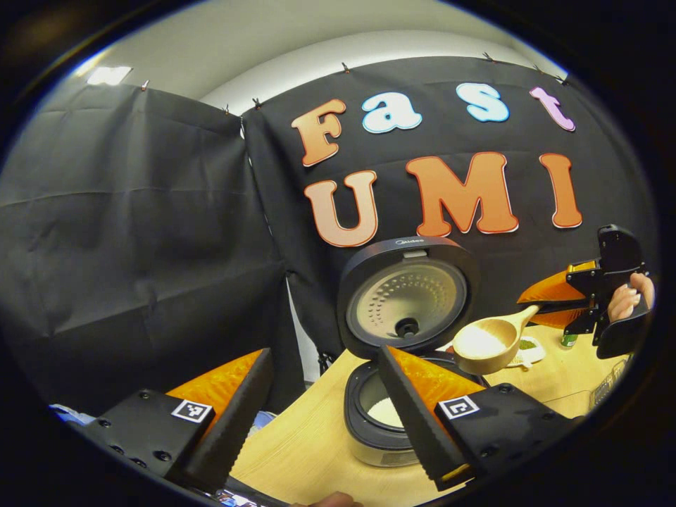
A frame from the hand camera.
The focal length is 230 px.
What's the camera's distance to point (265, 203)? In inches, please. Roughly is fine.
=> 40 in
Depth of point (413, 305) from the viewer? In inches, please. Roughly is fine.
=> 14 in
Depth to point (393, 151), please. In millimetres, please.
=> 707 mm
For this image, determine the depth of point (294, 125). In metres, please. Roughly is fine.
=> 0.88 m
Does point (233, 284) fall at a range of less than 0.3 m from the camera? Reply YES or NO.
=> NO
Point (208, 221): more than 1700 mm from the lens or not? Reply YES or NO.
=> NO
